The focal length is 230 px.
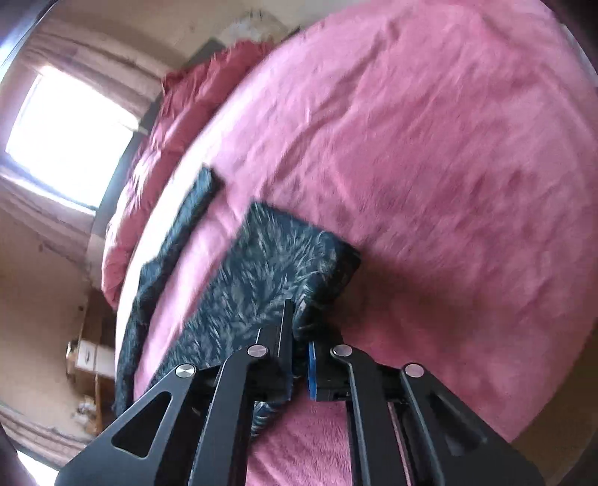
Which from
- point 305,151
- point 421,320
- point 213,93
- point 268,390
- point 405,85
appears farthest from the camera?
point 213,93

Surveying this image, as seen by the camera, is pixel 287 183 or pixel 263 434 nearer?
pixel 263 434

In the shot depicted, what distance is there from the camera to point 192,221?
327mm

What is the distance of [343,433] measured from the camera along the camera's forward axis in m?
0.093

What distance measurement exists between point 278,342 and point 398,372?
0.048m

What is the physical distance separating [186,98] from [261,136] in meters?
1.182

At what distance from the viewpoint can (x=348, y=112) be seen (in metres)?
0.189

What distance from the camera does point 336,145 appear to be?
0.183 metres

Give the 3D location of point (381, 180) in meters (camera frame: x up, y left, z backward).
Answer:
(0.048, -0.054, -0.143)

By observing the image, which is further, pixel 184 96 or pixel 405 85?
pixel 184 96

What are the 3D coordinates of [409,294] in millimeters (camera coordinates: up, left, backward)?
(-21, -56, -108)

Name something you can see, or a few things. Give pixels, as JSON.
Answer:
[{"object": "pants", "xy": [258, 284]}, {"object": "narrow leg", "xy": [179, 232]}]

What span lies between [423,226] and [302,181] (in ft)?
0.377

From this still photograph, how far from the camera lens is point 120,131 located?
130.4 cm

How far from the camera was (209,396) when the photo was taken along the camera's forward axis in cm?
6.4

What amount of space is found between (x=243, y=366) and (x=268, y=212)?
0.485ft

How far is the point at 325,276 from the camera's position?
0.115m

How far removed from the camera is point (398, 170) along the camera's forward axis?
13.6 centimetres
